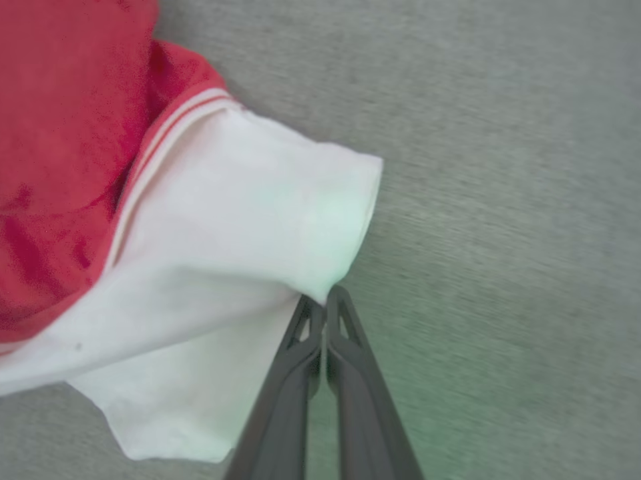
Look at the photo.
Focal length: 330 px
Q1. i need the depth for point 322,37
Use centimetres.
A1. 13.4 cm.

Q2. Please tell me the depth of point 78,151 as seen from the camera. Use centimetres.
A2. 9.1 cm.

Q3. Which is closer to the camera if you compare point 556,149 and point 159,43?
A3. Point 159,43.

Q4. How far does point 166,432 sit from point 159,43 (centimetres)?
A4. 13.0 cm.

Q5. Is point 166,432 farther from the camera than point 175,25? (yes/no)
A5. No.

Q6. Depth of point 452,209 from the viewer (centimetres)?
A6. 12.5 cm.

